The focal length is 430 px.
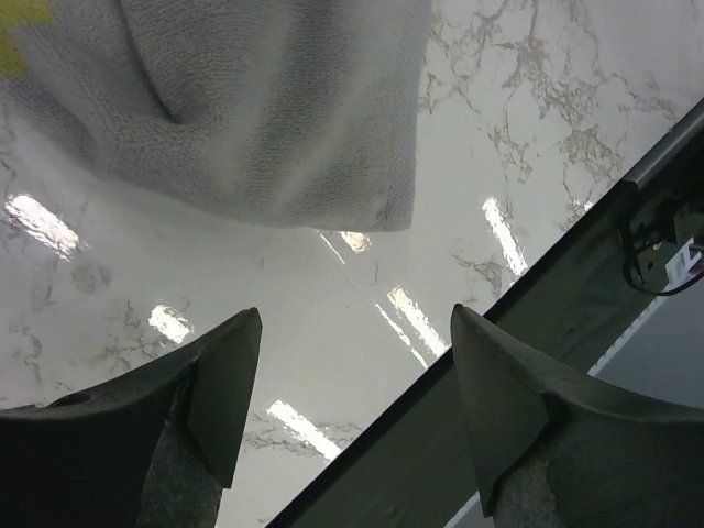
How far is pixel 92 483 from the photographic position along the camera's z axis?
0.06m

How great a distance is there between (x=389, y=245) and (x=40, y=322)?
6.10 inches

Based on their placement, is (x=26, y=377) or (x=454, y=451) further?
(x=454, y=451)

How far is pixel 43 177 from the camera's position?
150 mm

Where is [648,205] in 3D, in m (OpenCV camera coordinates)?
(0.204, -0.043, 0.300)

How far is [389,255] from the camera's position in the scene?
22.7cm

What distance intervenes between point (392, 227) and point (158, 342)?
4.77 inches

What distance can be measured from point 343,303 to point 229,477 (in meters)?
0.12

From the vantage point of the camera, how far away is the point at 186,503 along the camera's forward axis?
88mm

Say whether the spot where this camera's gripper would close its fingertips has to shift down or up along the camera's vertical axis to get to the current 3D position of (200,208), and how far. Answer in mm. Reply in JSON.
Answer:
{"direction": "up", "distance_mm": 41}

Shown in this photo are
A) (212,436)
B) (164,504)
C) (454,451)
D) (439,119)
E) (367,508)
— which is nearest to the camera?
(164,504)

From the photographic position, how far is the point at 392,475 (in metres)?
0.28

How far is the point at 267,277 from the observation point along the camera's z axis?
0.20m

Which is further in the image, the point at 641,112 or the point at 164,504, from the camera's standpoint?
the point at 641,112

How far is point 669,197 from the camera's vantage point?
12.14 inches

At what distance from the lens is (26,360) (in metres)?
0.17

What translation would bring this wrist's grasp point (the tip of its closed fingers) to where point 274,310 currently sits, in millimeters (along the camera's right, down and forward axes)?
(-39, 3, 58)

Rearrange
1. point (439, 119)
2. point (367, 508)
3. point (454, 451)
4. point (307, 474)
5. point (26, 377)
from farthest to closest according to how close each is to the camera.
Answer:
point (454, 451) > point (367, 508) > point (307, 474) > point (439, 119) > point (26, 377)

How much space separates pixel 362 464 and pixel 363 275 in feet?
0.40

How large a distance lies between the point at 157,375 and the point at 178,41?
11.3cm

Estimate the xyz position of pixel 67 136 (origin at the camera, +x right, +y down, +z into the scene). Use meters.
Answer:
(-0.102, -0.045, 0.150)

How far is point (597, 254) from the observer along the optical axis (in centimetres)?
30.4

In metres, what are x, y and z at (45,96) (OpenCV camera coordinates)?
(-0.105, -0.057, 0.143)

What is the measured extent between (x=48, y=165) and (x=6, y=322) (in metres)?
0.06

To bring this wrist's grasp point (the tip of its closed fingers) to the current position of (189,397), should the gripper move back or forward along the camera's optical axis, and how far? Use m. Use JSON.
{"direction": "back", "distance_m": 0.061}

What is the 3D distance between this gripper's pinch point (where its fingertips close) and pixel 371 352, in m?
0.10

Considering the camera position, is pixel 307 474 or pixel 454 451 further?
pixel 454 451
